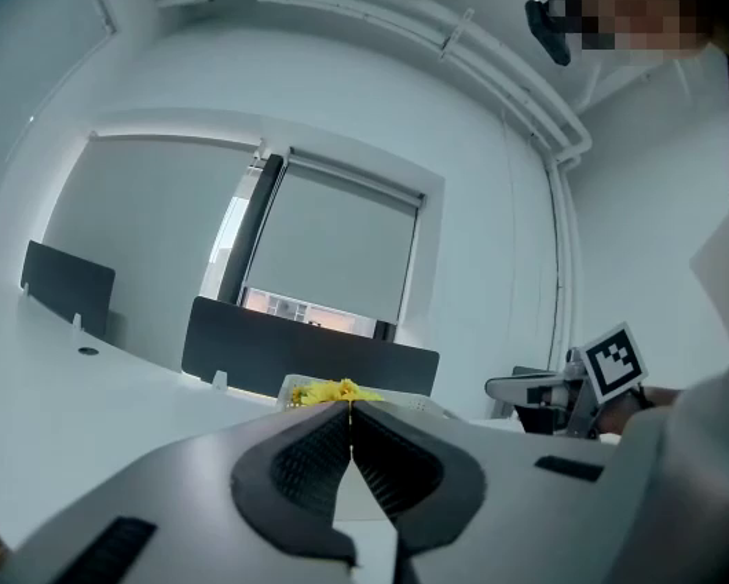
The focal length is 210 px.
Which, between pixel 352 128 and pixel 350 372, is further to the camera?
pixel 352 128

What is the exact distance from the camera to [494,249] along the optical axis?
0.94 metres

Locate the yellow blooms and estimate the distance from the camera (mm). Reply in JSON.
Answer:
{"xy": [325, 391], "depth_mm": 329}

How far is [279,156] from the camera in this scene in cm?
85.8

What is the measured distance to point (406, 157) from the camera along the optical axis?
0.82 metres

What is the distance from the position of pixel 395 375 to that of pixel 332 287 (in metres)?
0.44

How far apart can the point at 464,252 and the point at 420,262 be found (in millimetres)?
198

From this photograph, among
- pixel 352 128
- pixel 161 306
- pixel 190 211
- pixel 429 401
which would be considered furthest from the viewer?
pixel 352 128

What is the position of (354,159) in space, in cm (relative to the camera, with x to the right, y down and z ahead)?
(-3.9, -60.8, 86.5)

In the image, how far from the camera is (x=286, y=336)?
541 millimetres

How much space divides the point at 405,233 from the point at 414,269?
19.1 cm

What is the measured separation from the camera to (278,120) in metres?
0.67

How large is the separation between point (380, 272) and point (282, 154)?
73.9 cm

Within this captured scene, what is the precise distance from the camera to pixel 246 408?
43.5 cm

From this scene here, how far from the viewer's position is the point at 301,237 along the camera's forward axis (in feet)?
2.77

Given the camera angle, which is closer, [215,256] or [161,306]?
[161,306]

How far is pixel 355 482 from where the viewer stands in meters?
0.21

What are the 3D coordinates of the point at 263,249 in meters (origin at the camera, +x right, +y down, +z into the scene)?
(-0.413, -0.177, 0.790)
